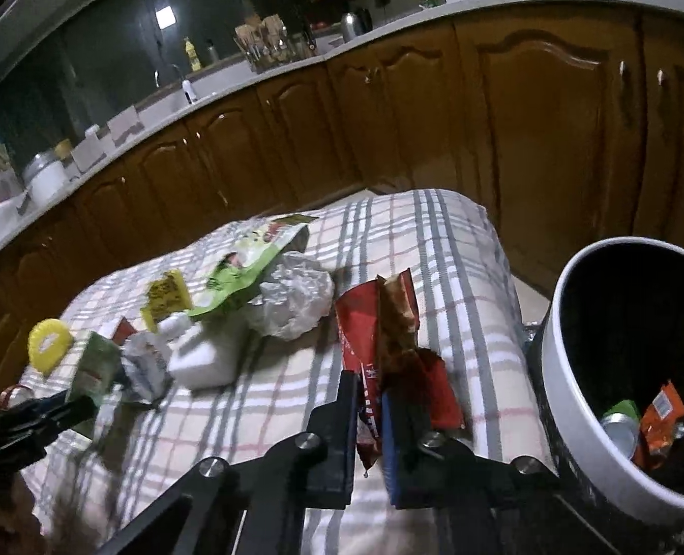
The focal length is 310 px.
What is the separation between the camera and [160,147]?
1159mm

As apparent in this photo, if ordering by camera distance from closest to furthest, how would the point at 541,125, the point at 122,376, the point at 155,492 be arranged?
the point at 155,492 → the point at 122,376 → the point at 541,125

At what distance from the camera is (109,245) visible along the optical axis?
4.048 feet

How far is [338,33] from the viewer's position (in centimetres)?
150.1

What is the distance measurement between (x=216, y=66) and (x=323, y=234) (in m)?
1.786

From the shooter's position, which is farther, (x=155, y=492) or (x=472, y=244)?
(x=472, y=244)

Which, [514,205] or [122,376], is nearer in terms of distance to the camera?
[122,376]

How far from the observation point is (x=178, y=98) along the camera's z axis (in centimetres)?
144.2

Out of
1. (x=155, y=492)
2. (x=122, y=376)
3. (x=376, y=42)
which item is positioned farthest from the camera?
(x=376, y=42)

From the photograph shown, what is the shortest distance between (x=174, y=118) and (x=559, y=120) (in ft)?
4.609

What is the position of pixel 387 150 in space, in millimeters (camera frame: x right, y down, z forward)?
(179, -519, 1196)

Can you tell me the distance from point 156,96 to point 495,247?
6.494 ft

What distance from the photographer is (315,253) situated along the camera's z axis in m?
0.316

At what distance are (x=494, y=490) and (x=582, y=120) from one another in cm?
63.4

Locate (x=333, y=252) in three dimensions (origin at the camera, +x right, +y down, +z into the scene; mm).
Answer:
(-8, -24, 303)

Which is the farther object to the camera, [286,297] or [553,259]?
[553,259]

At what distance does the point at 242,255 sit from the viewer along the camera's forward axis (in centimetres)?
22.0

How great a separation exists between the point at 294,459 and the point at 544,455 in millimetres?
114

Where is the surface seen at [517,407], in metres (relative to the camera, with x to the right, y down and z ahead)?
(0.084, 0.061, 0.124)

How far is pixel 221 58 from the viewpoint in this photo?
1.448 meters

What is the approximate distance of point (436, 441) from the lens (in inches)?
2.94

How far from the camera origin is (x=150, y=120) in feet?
4.740

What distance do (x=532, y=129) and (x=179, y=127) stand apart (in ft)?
4.394
